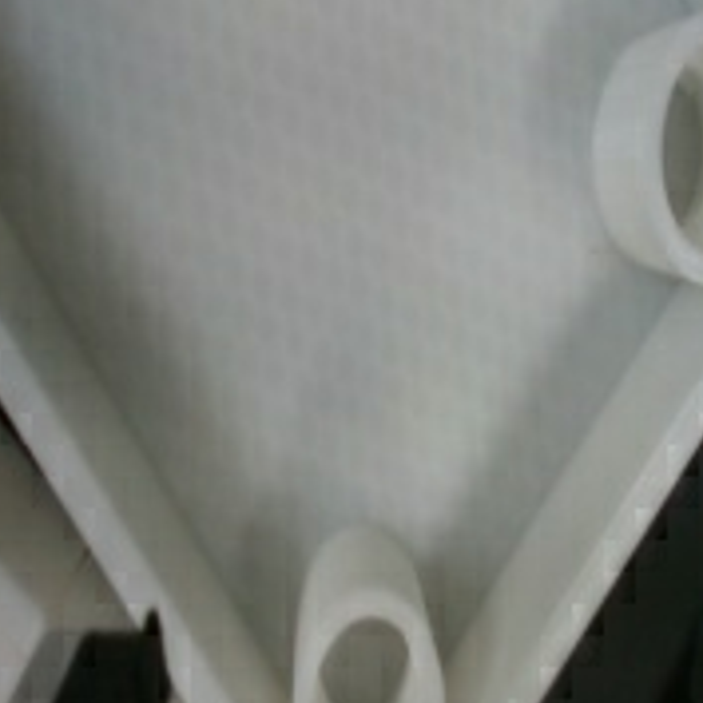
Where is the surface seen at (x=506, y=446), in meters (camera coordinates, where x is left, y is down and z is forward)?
(-0.040, 0.014, 0.159)

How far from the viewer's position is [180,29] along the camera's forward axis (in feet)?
0.479

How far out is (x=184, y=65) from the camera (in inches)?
5.77

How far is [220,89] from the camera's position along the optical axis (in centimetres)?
14.7

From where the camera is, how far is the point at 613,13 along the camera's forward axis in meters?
0.151

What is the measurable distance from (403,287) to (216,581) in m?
0.061

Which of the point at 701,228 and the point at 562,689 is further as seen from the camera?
the point at 562,689

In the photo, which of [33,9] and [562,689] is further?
[562,689]

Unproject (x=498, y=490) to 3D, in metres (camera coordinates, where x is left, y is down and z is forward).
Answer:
(-0.038, 0.020, 0.159)

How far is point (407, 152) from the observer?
151 millimetres

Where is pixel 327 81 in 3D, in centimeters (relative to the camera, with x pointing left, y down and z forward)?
(0.6, -3.6, 14.9)

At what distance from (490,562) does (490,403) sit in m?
0.023

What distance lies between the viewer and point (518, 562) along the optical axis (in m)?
0.158

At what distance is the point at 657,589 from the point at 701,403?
4.1 cm

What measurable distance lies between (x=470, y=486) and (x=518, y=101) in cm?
5.5

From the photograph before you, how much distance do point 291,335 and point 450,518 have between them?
4.8 centimetres

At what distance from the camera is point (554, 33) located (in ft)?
0.494

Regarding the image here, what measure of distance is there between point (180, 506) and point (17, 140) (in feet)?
0.194

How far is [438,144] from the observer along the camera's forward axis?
151 mm

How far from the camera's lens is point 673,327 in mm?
152
